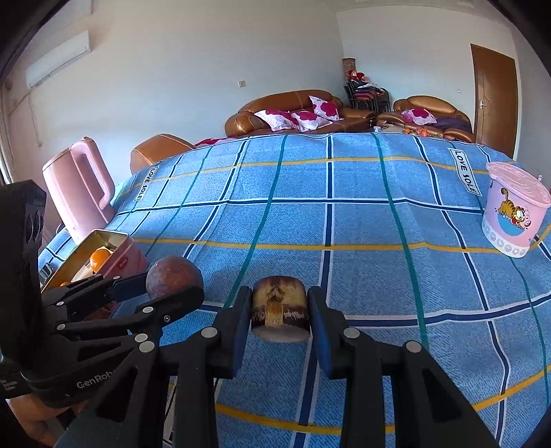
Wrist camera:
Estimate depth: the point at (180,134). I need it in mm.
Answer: 1982 mm
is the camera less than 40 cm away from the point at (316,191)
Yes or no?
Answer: Yes
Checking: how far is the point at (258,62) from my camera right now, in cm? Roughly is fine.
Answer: 211 cm
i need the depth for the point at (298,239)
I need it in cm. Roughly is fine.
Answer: 22 cm
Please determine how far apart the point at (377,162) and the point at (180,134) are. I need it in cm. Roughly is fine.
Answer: 235 cm
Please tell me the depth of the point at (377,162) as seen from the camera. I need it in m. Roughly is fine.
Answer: 0.27 m
